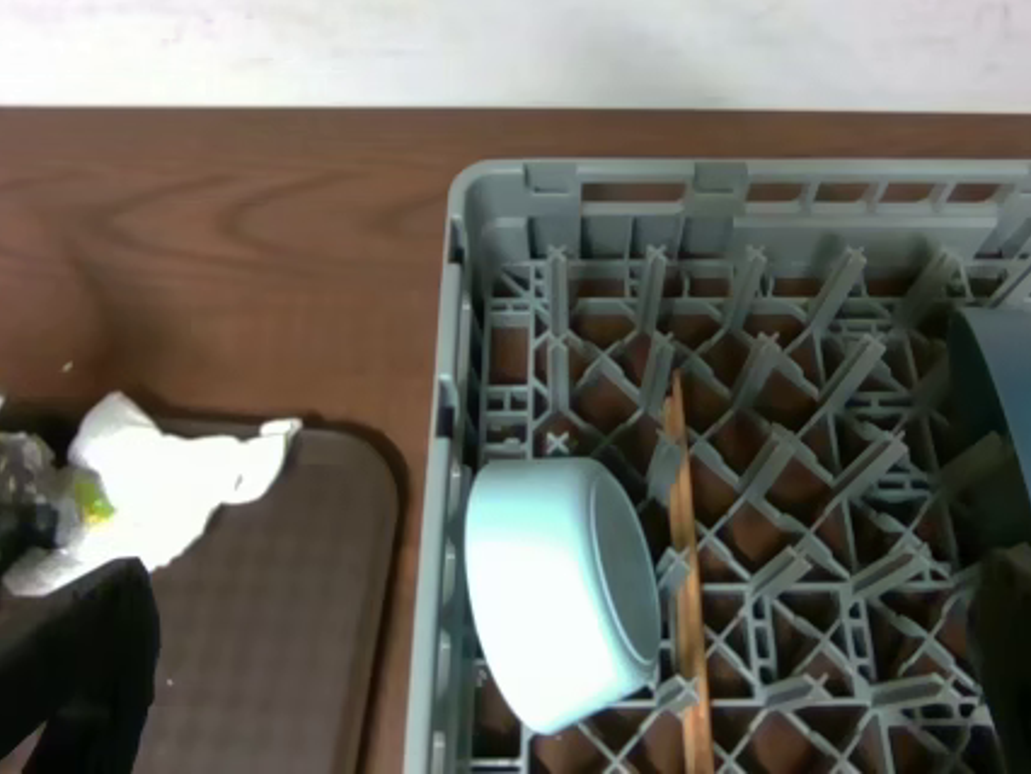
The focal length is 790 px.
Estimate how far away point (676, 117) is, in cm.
58.8
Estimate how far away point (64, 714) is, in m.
0.071
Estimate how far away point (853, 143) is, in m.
0.575
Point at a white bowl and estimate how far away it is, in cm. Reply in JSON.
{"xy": [560, 567], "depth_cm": 30.7}
